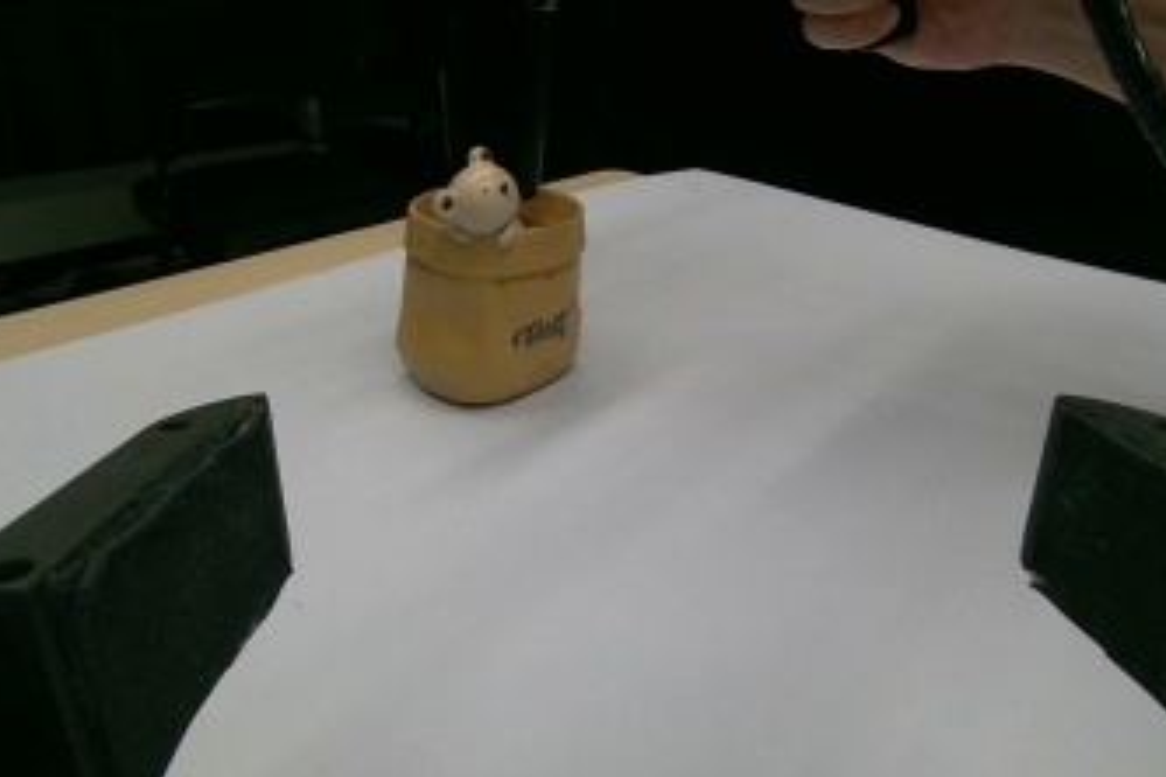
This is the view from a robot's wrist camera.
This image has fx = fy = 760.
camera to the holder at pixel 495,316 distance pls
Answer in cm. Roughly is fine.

It's roughly 31 cm from the lens.

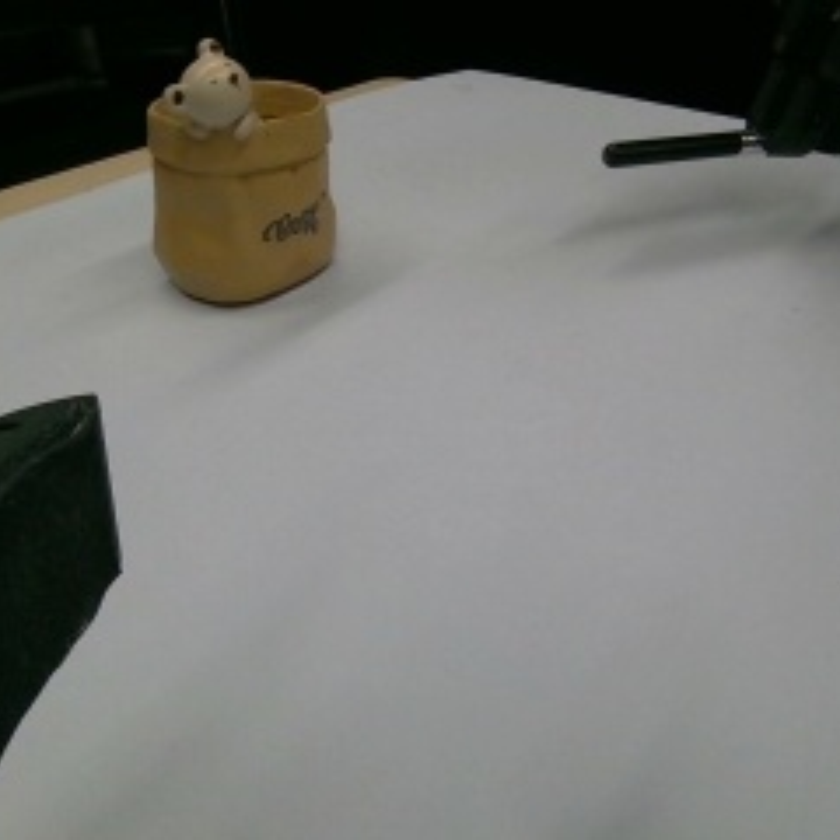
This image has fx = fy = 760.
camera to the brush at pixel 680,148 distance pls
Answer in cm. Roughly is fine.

It's roughly 37 cm from the lens.

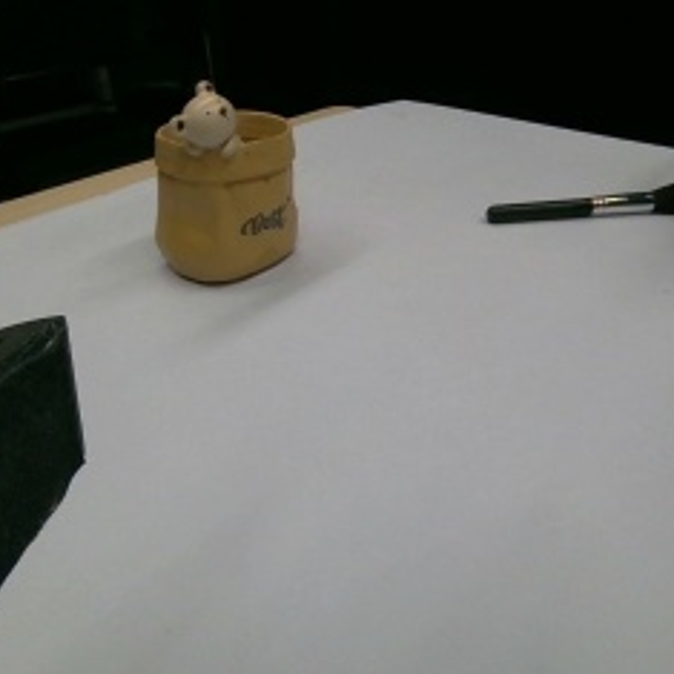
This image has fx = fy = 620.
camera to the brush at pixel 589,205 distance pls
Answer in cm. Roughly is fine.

It's roughly 43 cm from the lens.

